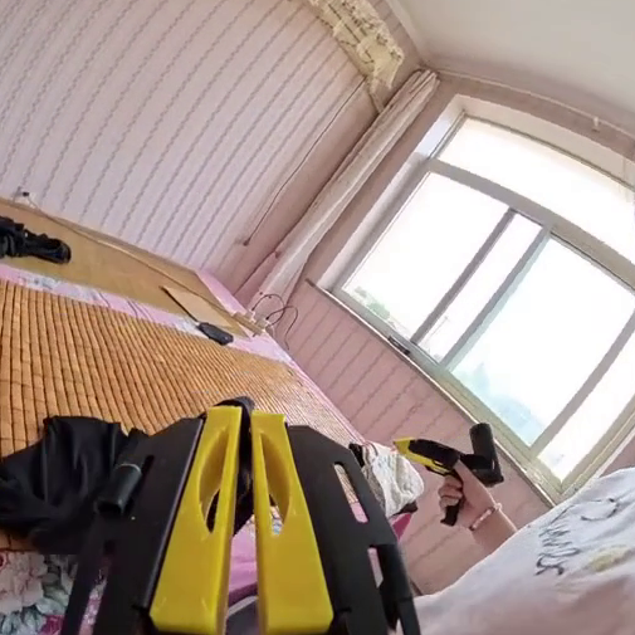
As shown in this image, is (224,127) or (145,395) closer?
(145,395)

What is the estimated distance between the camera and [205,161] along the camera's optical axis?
7.039 ft

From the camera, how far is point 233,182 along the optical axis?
2363 mm

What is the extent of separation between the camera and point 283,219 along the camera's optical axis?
2.802 metres

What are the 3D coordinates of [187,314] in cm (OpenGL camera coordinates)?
(-61.4, 2.8, -162.2)

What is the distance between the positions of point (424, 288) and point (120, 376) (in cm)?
234.8

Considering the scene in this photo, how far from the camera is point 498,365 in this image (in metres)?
2.340

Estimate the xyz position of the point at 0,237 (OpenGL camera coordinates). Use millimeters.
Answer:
(-1105, 373, -946)

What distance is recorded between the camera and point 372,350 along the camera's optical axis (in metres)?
2.527

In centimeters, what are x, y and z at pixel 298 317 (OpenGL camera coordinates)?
(-15.0, 0.3, -285.8)

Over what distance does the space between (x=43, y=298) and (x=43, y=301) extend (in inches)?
0.73

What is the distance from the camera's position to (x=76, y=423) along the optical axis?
0.543 metres

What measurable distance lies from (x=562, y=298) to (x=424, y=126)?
169.3 centimetres

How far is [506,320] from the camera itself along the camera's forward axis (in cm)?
239.6

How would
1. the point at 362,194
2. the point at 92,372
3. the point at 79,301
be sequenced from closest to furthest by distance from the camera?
the point at 92,372 < the point at 79,301 < the point at 362,194

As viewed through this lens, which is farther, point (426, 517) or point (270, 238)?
point (270, 238)

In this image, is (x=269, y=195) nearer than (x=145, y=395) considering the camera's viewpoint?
No

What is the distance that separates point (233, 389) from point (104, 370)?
1.730 ft

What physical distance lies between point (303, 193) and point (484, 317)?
1636mm

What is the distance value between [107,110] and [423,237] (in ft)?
7.698

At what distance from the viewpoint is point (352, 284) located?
301.7cm

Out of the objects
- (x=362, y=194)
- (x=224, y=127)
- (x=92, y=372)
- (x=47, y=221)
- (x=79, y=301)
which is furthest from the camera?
(x=362, y=194)

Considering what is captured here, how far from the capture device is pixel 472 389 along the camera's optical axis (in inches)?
93.75
